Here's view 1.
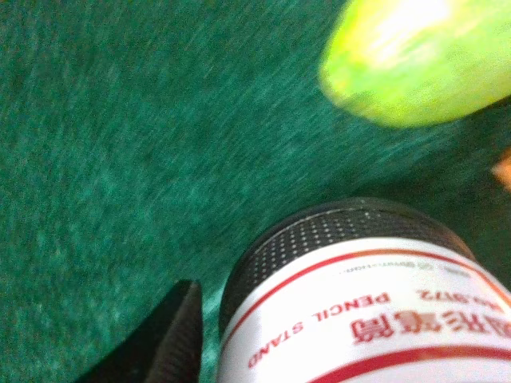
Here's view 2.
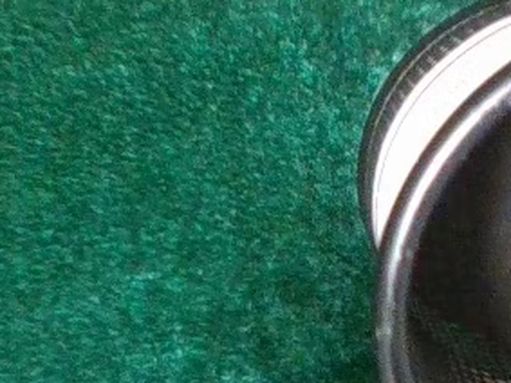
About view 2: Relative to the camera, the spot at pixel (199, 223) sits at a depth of 25.7 centimeters.
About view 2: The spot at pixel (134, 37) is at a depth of 24.9 centimeters.
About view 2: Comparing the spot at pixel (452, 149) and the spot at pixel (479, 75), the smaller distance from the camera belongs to the spot at pixel (452, 149).
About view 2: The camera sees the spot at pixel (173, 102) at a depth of 25.1 centimeters.
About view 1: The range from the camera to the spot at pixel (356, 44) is 15.6 centimeters.
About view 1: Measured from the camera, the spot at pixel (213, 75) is 20.1 centimeters away.
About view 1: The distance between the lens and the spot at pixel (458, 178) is 21.5 centimeters.
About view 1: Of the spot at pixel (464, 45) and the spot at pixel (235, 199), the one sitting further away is the spot at pixel (235, 199).
